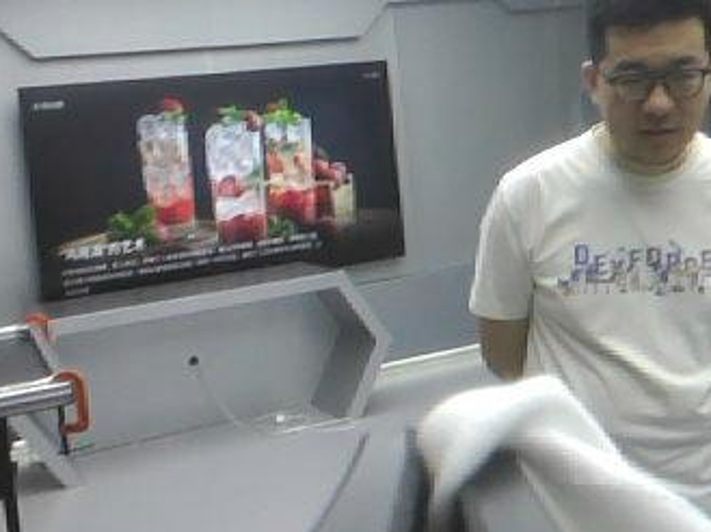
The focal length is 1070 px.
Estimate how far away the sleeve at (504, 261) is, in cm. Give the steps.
Physical size ~ 16.3 cm
Edges: (498, 319), (510, 212)
Apparent size = sqrt((510 - 498)**2 + (319 - 212)**2) = 108 px
Distance from the camera = focal length * physical size / apparent size = 1070 * 16.3 / 108 = 161.5 cm
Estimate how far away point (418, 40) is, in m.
5.38
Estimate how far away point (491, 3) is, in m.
5.54
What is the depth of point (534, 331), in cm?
156.7
